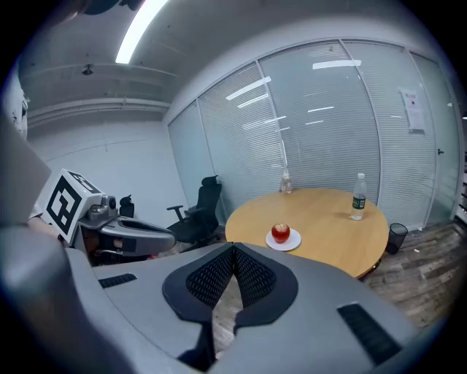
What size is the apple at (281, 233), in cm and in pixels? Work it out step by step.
True span ≈ 7.3 cm
Edges: (271, 233), (290, 233)
Span in the image = 290 − 271 = 19 px
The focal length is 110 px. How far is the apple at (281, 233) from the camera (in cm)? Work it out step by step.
Depth = focal length × true span ÷ span in the image = 110 × 7.3 ÷ 19 = 42.3 cm
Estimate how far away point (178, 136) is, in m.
2.008
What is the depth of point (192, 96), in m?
1.558
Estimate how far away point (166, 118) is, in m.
2.074
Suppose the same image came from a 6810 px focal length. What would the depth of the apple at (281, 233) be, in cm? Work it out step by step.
Depth = focal length × true span ÷ span in the image = 6810 × 7.3 ÷ 19 = 2616.5 cm
